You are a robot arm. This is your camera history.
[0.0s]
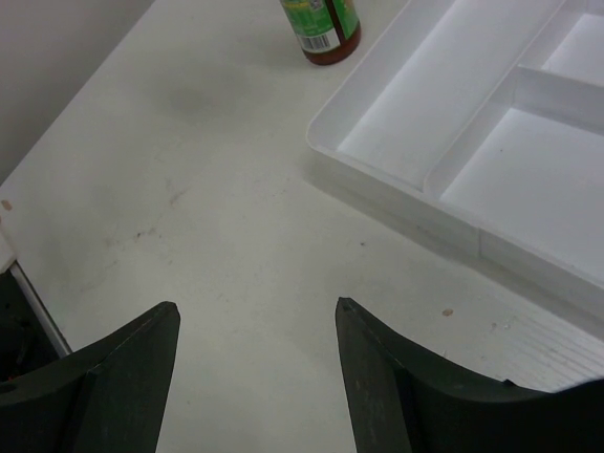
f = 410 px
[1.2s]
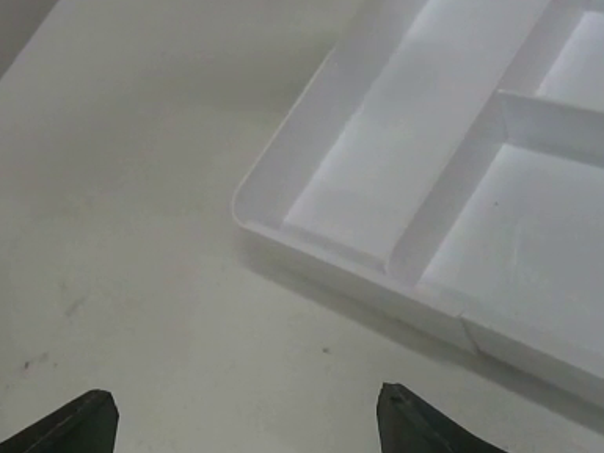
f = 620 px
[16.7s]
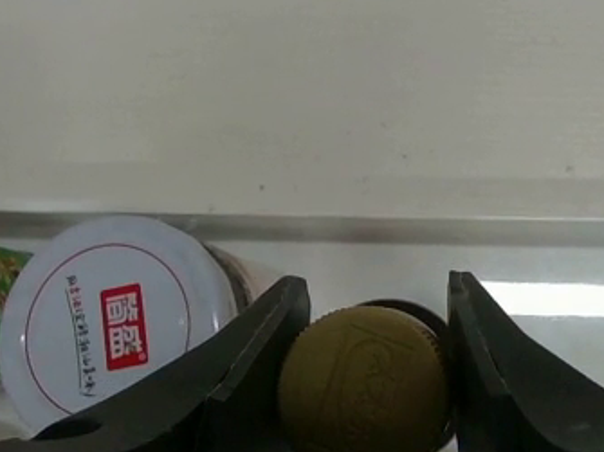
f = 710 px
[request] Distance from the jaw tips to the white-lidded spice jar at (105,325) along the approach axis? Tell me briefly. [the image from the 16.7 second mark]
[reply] 1.0 centimeters.
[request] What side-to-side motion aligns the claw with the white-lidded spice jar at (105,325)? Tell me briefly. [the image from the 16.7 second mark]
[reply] 7.0 centimeters to the left, approximately.
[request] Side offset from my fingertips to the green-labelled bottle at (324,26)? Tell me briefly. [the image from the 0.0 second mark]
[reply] Roughly 5.0 centimeters to the right for the green-labelled bottle at (324,26).
